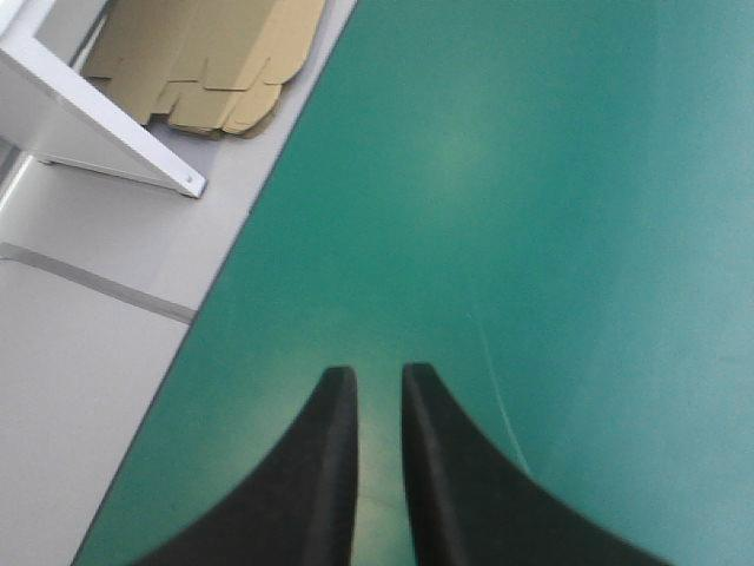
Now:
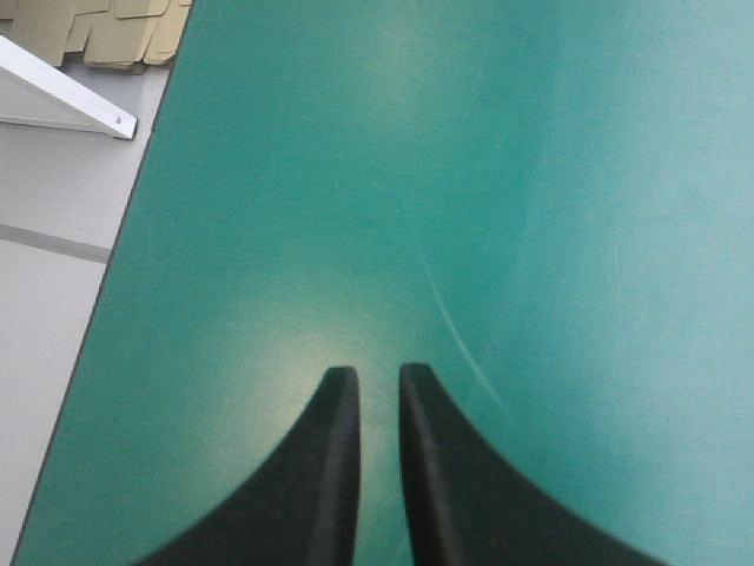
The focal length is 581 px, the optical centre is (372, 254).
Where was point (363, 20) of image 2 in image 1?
[452, 135]
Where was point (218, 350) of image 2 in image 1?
[277, 423]
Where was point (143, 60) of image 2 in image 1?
[222, 128]
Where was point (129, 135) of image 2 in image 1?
[196, 193]
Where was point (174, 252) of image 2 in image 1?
[250, 322]
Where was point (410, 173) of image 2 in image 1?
[482, 279]
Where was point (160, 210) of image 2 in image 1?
[242, 281]
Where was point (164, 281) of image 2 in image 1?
[236, 348]
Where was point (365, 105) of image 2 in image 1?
[446, 210]
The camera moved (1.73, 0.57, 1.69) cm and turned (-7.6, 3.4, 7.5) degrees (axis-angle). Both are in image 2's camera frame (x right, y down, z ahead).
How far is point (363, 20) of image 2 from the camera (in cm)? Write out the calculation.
In image 1: (452, 135)
Lens distortion: small
With the camera's turn undone = (452, 135) rotated by (7.6, -3.4, -7.5) degrees = (398, 45)
Disparity in x = 398 - 363 = 35 px
Pixels from centre = 398 - 372 = 26 px
Depth = (focal length · move right - pixels from centre · move ahead) / disparity = (581 · 1.73 - 26 · 1.69) / 35 = (1005.13 - 43.94) / 35 = 961.19 / 35 = 27.5 cm
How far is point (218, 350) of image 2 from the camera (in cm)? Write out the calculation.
In image 1: (277, 423)
Lens distortion: small
With the camera's turn undone = (277, 423) rotated by (7.6, -3.4, -7.5) degrees = (262, 356)
Disparity in x = 262 - 218 = 44 px
Pixels from centre = 262 - 372 = -110 px
Depth = (focal length · move right - pixels from centre · move ahead) / disparity = (581 · 1.73 - (-110) · 1.69) / 44 = (1005.13 - (-185.9)) / 44 = 1191.03 / 44 = 27.1 cm
